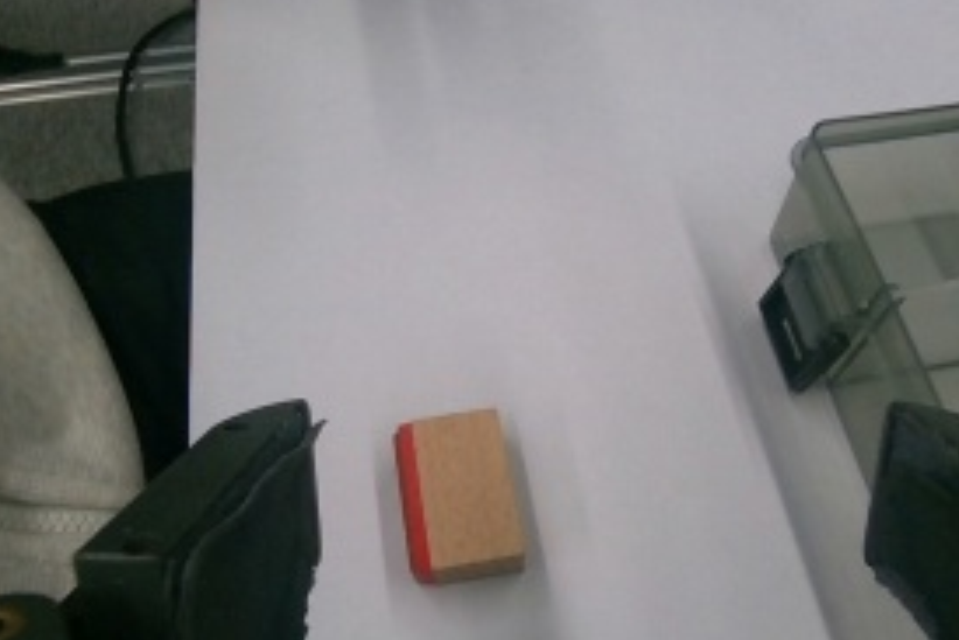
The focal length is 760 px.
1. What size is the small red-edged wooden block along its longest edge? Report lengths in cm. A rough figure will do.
Approximately 3 centimetres.
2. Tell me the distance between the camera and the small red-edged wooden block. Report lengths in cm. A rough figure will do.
Around 17 centimetres.
